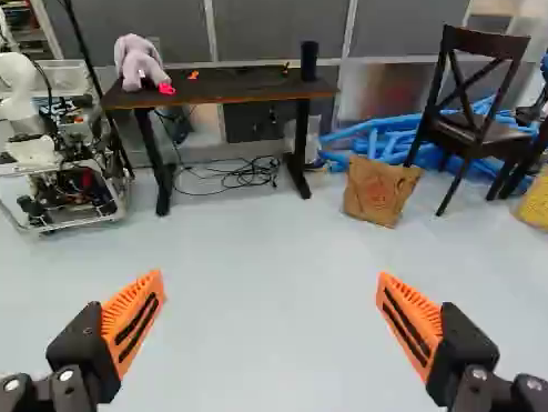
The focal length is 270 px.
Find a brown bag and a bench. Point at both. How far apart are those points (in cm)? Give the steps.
Brown bag: pixel (379, 191), depth ≈ 144.3 cm
Bench: pixel (227, 89), depth ≈ 125.9 cm
Difference across the image ≈ 91.7 cm
Depth difference = 144.3 − 125.9 = 18.4 cm
Straight-line distance = √(difference across the image² + depth difference²) = √(91.7² + 18.4²) = 93.5 cm
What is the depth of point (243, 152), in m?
2.034
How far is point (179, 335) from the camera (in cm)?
100.5
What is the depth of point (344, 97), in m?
1.917
